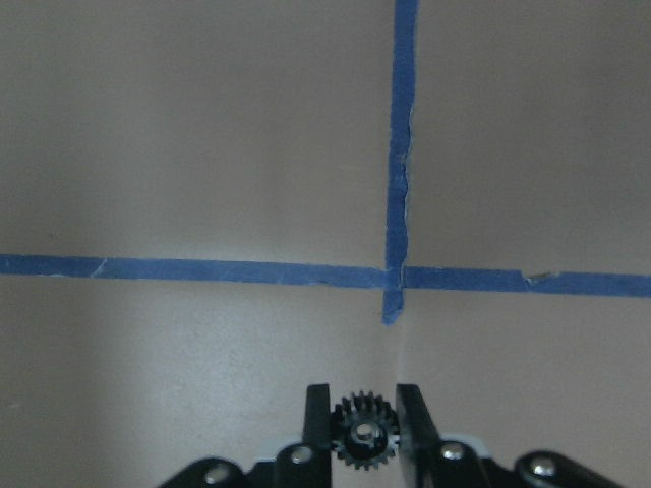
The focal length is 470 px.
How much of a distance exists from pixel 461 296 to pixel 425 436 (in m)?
0.099

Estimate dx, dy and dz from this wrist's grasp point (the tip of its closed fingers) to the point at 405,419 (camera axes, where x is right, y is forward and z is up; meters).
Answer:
(0.010, -0.027, 0.009)

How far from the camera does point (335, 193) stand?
0.210 metres

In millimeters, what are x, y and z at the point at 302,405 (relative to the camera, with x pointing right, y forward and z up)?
(-12, 225, -76)

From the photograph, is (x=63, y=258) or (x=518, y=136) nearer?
(x=518, y=136)

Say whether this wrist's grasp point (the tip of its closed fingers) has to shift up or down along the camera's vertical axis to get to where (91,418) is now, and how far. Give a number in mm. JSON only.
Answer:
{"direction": "down", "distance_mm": 28}

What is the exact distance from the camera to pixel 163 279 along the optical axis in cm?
22.2

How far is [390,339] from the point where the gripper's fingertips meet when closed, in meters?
0.061

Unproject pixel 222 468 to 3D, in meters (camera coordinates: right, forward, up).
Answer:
(-0.023, 0.106, -0.050)

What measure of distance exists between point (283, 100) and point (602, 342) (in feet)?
0.582

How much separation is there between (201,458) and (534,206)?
196mm

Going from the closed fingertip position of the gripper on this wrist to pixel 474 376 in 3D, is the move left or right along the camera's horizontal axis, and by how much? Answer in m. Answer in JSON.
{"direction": "right", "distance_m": 0.056}

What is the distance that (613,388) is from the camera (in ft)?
0.696

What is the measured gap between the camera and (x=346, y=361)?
0.220 meters

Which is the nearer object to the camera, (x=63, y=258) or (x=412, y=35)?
(x=412, y=35)

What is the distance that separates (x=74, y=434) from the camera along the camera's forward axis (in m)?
0.233

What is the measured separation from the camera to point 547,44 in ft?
0.636

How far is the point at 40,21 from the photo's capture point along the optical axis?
208 mm

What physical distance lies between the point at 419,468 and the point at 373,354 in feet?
0.338

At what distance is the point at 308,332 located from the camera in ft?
0.721

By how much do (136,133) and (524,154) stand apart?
0.171 meters

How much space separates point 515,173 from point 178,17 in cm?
16.0

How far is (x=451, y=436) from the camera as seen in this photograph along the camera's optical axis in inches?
8.27

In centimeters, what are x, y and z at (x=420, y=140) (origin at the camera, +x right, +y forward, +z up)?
(4.0, 20.4, 4.5)
